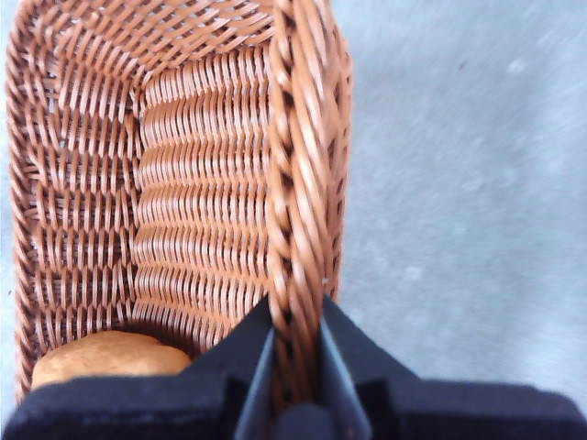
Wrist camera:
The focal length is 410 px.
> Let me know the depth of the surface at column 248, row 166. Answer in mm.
The surface at column 248, row 166 sits about 192 mm away.
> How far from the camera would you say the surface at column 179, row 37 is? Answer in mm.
Close to 202 mm.
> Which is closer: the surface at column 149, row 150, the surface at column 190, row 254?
The surface at column 190, row 254.
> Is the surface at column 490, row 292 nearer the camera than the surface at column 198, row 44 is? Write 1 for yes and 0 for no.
0
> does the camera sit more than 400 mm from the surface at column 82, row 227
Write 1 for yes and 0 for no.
0
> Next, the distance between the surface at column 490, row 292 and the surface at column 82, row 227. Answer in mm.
Roughly 270 mm in a straight line.
